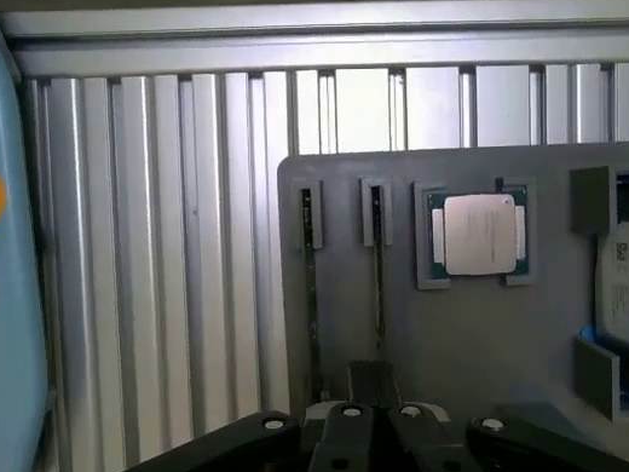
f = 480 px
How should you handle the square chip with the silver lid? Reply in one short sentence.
Grip it gently by its edges and avoid touching the contacts underneath.

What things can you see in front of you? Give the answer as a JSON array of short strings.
["processor", "grey holder plate", "two thin upright boards in slots", "ridged metal surface", "light blue object with an orange spot", "white labelled object in a dark grey holder", "black gripper"]

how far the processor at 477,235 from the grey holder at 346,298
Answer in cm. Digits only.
7.8

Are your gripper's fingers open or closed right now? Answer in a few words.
They look closed.

